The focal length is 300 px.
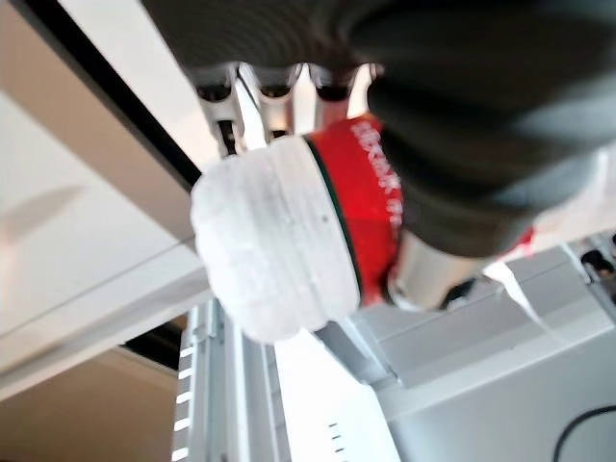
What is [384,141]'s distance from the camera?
0.066m

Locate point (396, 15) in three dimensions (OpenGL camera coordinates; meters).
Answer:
(0.012, 0.035, -0.045)

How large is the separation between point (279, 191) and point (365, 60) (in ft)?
0.145

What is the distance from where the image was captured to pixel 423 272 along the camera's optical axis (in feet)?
0.270

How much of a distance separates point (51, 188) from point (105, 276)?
0.310 feet

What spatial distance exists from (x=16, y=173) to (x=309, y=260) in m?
0.258

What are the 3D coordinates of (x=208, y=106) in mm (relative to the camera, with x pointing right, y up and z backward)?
(-45, 60, -127)

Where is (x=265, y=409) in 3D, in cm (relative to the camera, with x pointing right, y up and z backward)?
(-5.2, -16.9, -31.7)

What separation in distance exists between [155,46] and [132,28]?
13 mm

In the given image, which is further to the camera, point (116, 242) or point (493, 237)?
point (116, 242)

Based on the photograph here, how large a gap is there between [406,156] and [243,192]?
0.167ft

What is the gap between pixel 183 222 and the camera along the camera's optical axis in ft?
0.892

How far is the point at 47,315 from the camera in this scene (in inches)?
11.90

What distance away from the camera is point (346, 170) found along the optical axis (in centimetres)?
9.2

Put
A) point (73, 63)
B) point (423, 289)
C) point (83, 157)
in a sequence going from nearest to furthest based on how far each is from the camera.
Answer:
point (423, 289) → point (73, 63) → point (83, 157)

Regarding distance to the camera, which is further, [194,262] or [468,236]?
[194,262]

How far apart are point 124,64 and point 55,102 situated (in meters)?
0.059

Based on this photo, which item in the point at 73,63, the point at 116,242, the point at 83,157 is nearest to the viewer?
the point at 73,63

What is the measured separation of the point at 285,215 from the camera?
90 millimetres

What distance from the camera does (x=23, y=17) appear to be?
0.166m

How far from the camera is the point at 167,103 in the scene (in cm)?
19.9

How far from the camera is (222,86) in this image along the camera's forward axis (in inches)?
4.67
